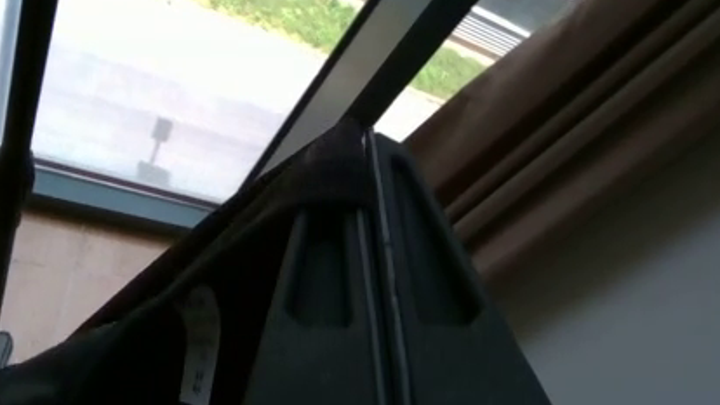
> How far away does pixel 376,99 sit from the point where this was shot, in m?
1.02
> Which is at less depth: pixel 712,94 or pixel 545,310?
pixel 712,94
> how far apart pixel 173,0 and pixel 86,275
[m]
0.63
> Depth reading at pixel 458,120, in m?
1.06
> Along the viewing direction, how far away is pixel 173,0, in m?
1.07
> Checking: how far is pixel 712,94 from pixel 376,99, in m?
0.51
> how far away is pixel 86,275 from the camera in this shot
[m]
1.22
